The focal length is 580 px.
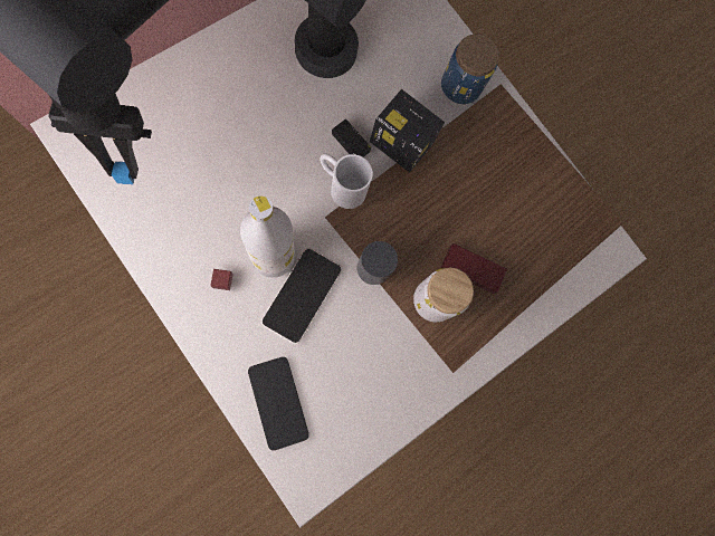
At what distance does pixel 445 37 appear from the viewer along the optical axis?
1151 millimetres

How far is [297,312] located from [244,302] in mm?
95

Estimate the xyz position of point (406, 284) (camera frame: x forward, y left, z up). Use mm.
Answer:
(1046, -88, -29)

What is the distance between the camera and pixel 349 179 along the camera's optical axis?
1070 mm

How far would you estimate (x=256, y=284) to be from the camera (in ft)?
3.358

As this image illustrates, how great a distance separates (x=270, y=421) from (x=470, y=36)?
2.470ft

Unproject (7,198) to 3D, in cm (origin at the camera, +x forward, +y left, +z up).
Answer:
(172.5, 102.7, 20.5)

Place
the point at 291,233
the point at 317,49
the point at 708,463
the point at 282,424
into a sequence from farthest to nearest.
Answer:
the point at 708,463
the point at 317,49
the point at 282,424
the point at 291,233

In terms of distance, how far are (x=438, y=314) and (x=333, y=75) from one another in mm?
500

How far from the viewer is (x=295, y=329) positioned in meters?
1.006

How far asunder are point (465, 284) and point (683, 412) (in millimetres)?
1272

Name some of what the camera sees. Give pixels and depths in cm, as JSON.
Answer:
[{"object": "mug", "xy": [349, 176], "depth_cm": 107.1}, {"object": "block", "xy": [475, 268], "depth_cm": 103.6}, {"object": "bottle", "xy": [268, 238], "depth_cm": 81.4}, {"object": "box", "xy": [351, 139], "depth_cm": 106.5}]

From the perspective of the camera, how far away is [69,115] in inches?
25.84

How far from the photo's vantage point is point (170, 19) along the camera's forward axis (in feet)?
3.372

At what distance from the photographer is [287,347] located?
1007 mm

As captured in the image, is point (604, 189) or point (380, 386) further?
point (604, 189)

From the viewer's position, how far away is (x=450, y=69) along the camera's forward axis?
1.055 m

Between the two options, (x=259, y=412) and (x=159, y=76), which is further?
(x=159, y=76)
